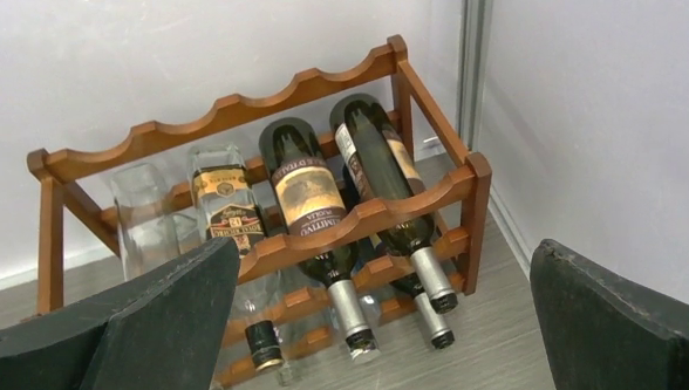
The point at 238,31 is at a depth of 24 inches.
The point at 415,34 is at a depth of 26 inches.
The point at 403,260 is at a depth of 22 inches.
